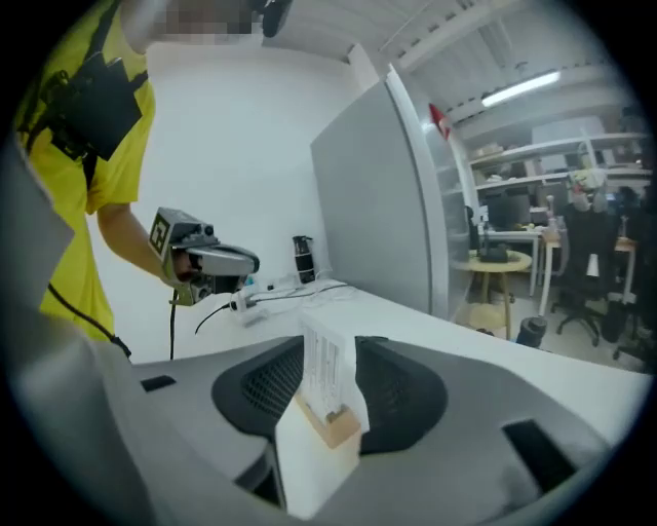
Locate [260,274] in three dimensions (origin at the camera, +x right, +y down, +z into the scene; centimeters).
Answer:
(-35.0, 7.4, 74.6)

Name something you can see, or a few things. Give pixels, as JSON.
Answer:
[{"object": "white card", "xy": [326, 362]}]

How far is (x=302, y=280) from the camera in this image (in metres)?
0.793

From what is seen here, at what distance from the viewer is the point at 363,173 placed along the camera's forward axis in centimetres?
50.2

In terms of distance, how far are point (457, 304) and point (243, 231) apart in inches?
38.28

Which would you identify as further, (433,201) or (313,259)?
(313,259)

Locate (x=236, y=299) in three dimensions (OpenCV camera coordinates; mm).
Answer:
(-321, 136, 482)

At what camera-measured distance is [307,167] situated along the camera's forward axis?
818 millimetres

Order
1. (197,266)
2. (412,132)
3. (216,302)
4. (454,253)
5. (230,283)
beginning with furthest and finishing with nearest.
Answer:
(216,302) > (454,253) > (412,132) > (230,283) > (197,266)

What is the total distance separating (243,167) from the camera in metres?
0.678

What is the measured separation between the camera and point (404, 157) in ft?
1.213

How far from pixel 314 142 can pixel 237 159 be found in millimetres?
413

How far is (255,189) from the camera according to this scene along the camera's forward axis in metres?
0.712

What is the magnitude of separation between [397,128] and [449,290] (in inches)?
19.23

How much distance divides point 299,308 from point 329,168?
1.976 feet

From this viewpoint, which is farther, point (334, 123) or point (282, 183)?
point (282, 183)

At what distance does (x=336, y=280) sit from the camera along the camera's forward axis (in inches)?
28.60

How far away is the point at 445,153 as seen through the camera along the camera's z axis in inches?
15.91
